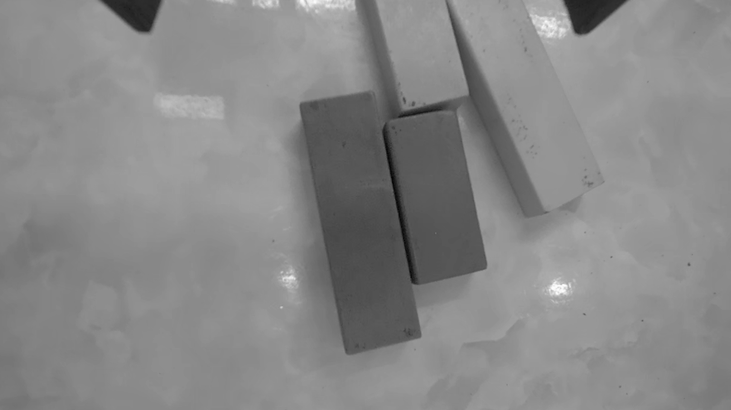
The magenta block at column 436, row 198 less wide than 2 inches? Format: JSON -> {"estimate": true}
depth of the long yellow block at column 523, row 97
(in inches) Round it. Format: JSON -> {"estimate_in": 6}
